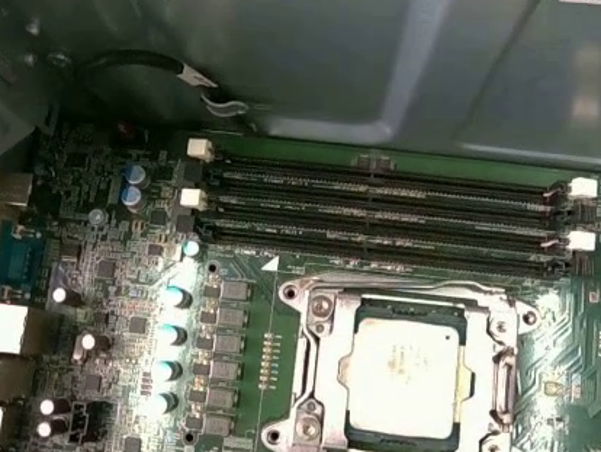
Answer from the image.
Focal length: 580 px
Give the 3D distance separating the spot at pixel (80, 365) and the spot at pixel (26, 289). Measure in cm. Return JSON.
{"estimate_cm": 3.7}
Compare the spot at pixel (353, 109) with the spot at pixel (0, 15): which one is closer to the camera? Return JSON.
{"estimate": "spot at pixel (0, 15)"}
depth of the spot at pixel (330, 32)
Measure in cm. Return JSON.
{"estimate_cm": 17.2}
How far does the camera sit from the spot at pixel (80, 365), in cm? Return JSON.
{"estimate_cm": 22.3}
